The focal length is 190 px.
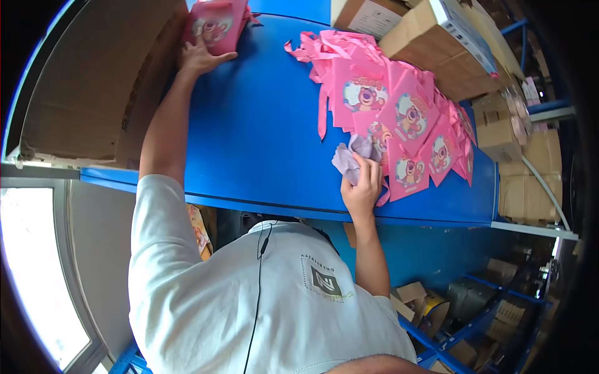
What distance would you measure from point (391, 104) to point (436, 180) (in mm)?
305

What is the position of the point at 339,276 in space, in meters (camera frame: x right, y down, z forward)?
(0.084, 0.157, 0.318)

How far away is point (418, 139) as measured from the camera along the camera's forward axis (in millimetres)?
424

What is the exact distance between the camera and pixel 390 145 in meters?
0.421

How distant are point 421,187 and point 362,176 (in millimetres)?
268

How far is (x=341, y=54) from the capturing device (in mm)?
354

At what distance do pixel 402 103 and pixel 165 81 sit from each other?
0.620 meters

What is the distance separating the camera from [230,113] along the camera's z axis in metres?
0.404

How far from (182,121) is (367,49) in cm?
45.1

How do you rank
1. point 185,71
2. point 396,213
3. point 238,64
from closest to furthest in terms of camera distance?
point 185,71 < point 238,64 < point 396,213

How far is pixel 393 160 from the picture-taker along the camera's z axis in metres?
0.438

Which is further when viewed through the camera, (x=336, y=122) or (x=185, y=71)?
(x=336, y=122)

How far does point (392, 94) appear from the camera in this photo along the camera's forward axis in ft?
1.187

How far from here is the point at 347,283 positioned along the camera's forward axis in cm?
29.4

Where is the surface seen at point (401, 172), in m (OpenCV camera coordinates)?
(0.287, -0.048, 0.453)

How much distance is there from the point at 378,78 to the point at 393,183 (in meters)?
0.273

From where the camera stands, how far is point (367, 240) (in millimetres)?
405

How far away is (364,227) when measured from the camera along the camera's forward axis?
15.98 inches

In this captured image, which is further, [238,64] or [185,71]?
[238,64]

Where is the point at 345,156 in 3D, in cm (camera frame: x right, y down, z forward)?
(11.7, -7.8, 41.9)

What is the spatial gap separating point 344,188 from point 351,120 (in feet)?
0.512

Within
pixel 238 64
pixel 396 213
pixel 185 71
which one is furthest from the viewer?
pixel 396 213
